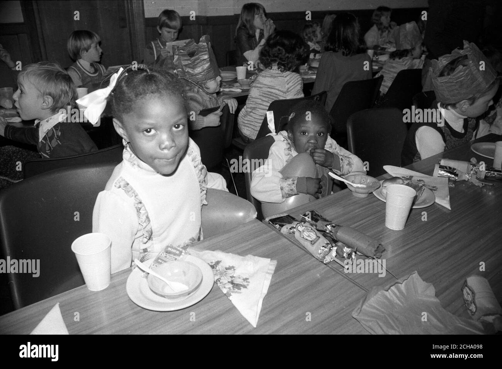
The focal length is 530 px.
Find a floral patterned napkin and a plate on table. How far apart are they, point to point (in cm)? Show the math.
Floral patterned napkin: pixel (241, 279), depth ≈ 94.6 cm
Plate on table: pixel (163, 303), depth ≈ 86.6 cm
Gap in the image plane ≈ 12.9 cm
Depth gap = 94.6 − 86.6 = 8.0 cm
Total distance = √(gap in the image plane² + depth gap²) = √(12.9² + 8.0²) = 15.2 cm
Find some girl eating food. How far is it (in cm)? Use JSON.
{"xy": [152, 172], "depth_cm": 108.1}
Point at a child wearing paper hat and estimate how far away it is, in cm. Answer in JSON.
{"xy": [201, 82], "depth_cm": 219.2}
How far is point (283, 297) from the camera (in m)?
0.91
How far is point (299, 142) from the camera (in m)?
1.44
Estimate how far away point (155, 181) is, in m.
1.09
